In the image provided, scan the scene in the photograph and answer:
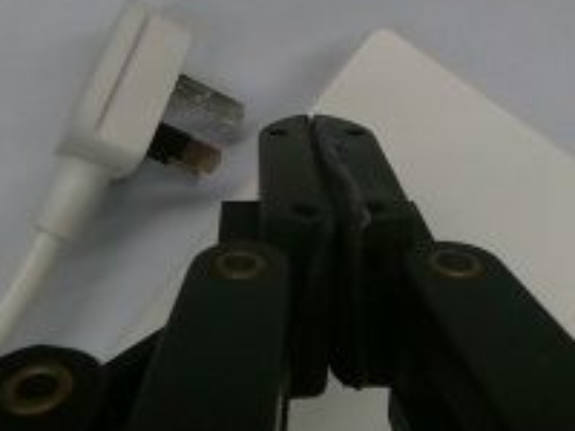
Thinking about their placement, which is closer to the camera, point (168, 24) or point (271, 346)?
point (271, 346)

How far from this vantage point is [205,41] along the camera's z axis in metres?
0.163

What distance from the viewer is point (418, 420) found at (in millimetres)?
77

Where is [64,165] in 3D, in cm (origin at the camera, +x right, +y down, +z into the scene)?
(-4.8, -1.1, 13.2)

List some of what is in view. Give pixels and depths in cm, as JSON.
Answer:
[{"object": "strip", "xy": [524, 202], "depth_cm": 13.5}]

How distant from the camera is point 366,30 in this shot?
16.6 centimetres

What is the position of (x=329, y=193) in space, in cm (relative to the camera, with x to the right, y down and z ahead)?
(0.6, -0.3, 8.9)

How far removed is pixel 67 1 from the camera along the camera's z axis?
16.3 centimetres

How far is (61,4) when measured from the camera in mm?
163

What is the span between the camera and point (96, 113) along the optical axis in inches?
4.83

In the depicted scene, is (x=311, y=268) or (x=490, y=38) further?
(x=490, y=38)

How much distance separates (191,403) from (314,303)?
0.096ft

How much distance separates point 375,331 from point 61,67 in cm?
11.8

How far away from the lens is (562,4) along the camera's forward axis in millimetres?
170

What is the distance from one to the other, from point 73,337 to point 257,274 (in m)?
0.093

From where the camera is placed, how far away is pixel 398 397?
0.273 ft

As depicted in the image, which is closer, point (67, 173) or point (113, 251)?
point (67, 173)
